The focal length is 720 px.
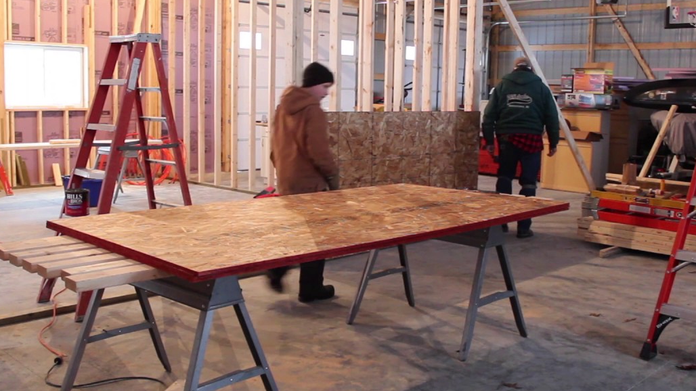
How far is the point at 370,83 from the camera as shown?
6.68 m

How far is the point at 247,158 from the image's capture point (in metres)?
12.3

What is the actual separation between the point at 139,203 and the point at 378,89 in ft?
27.9

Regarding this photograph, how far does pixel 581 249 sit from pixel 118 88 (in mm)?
7286

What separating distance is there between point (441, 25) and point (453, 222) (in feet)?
48.6

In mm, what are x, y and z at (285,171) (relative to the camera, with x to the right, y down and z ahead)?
(-395, -152, 4533)

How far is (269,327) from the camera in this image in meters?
4.28

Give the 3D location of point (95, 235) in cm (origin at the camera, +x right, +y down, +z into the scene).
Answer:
(-99, 16, 281)

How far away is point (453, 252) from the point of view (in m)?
6.46

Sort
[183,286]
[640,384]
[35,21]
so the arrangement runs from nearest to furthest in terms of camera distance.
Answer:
[183,286]
[640,384]
[35,21]

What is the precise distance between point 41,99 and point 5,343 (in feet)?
21.7

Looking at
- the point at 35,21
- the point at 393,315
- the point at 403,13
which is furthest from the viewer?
the point at 35,21

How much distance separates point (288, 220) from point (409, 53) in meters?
14.5

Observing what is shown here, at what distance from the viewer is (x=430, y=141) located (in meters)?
7.27

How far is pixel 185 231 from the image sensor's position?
2974mm

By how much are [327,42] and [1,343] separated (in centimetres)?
1028

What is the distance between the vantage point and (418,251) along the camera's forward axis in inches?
257

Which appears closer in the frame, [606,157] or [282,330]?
[282,330]

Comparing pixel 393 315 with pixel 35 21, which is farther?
pixel 35 21

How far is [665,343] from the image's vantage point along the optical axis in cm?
420

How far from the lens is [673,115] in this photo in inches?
327

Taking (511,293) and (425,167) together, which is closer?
(511,293)

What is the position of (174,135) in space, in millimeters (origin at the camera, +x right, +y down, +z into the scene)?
(-1248, -431, 5151)
